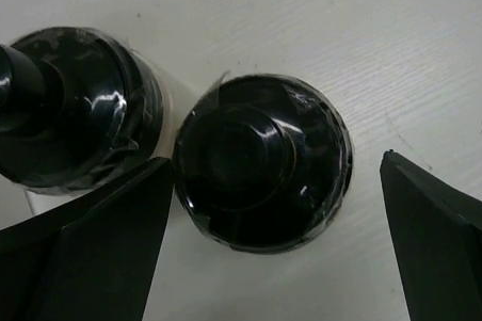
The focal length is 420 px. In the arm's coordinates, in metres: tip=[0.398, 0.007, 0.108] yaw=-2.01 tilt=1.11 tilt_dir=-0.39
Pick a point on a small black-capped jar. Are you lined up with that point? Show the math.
Small black-capped jar: pixel (262, 146)
Going straight down, the gripper lands at: (275, 164)
Offset right in the image ≈ 0.000 m
Offset up in the image ≈ 0.002 m
Image right, in the arm's axes = (cos(yaw), sin(yaw)) = (cos(-2.01), sin(-2.01)) = (-0.425, -0.905)
Image up, in the arm's axes = (-sin(yaw), cos(yaw)) = (0.905, -0.425)
Move = offset right × image right + offset up × image up = 0.000 × (-0.425, -0.905) + 0.002 × (0.905, -0.425) = (0.002, -0.001) m
Goal = tip + move = (0.398, 0.007) + (0.002, -0.001) = (0.400, 0.006) m
Length of the move = √(0.002² + (-0.001)²) = 0.002 m
Lined up (within 0.02 m)? 0.002 < 0.02, so yes
